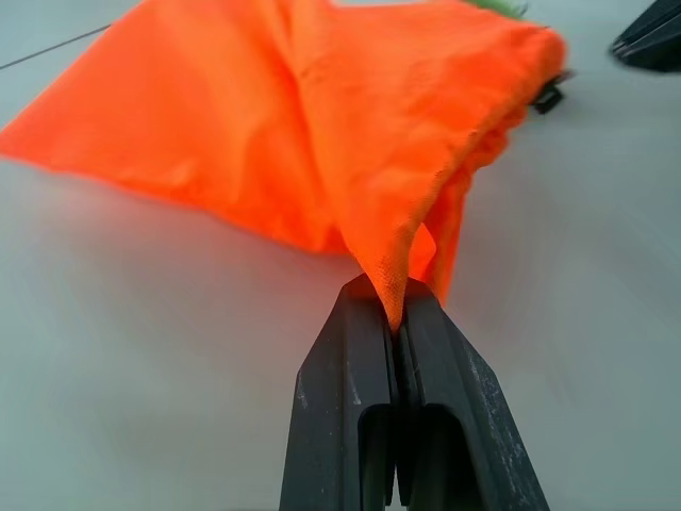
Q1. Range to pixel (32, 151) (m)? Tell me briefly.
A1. Somewhere near 0.145 m.

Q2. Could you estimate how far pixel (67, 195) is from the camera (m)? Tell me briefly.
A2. About 0.155 m.

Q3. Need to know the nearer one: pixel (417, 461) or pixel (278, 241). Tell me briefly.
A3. Pixel (417, 461), by the look of it.

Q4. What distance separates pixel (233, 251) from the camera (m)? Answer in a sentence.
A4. It's roughly 0.143 m from the lens.

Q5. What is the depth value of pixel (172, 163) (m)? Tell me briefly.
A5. About 0.145 m.

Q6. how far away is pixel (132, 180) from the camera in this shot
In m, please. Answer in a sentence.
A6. It's 0.144 m away.

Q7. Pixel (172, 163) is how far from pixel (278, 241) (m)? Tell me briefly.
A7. ~0.046 m

